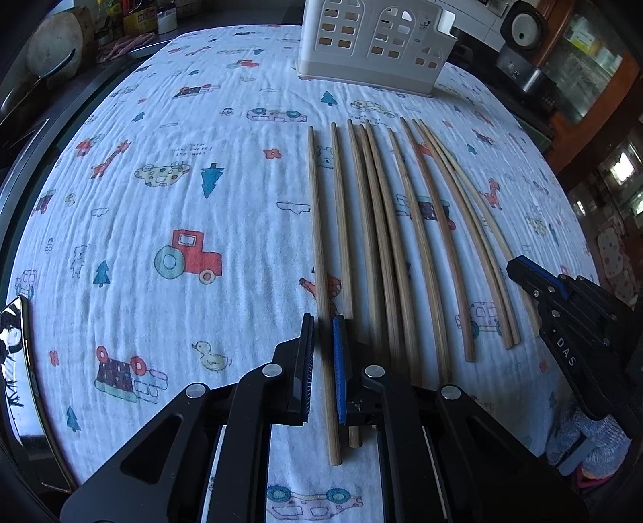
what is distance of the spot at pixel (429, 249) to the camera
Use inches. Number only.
6.3
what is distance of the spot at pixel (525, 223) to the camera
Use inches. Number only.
8.0
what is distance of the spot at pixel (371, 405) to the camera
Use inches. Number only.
2.5
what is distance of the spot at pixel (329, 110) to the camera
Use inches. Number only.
8.4
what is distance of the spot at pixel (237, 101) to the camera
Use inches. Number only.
7.9
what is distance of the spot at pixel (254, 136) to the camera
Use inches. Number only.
7.1
